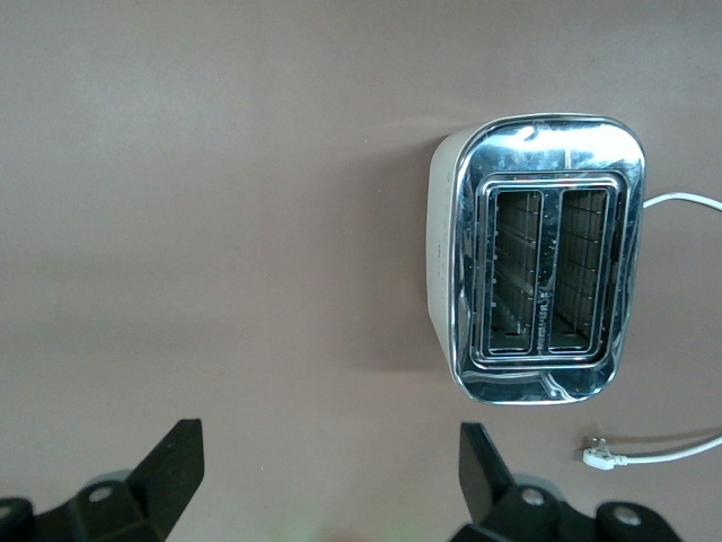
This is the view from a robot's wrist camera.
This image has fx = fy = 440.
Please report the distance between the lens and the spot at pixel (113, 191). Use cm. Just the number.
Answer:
52.2
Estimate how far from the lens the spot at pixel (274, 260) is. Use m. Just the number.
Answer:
0.542
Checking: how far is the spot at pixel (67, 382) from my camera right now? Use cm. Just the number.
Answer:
58.7
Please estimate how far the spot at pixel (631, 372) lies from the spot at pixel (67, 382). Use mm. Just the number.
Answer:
759
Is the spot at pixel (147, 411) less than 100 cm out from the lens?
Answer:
Yes.
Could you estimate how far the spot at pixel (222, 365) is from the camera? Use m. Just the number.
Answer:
0.579
